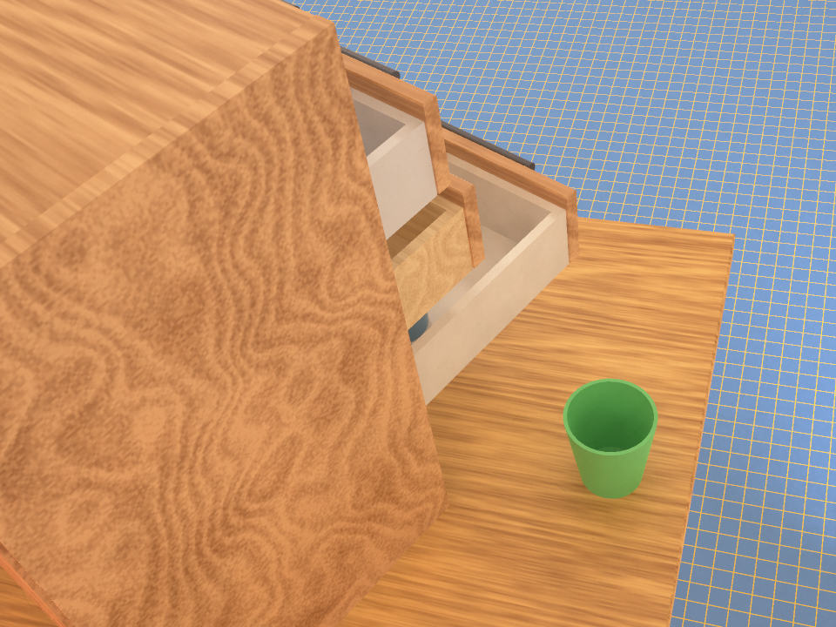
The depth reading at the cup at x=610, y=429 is 0.88 meters.
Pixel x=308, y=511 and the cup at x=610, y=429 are 0.28 meters apart.
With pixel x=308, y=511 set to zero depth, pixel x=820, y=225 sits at 1.27 meters.
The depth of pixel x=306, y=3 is 2.72 meters.
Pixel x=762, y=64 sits 2.31 meters from the camera.
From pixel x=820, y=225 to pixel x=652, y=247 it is 1.09 meters.
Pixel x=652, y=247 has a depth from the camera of 1.04 meters.
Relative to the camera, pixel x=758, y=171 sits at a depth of 2.11 meters.
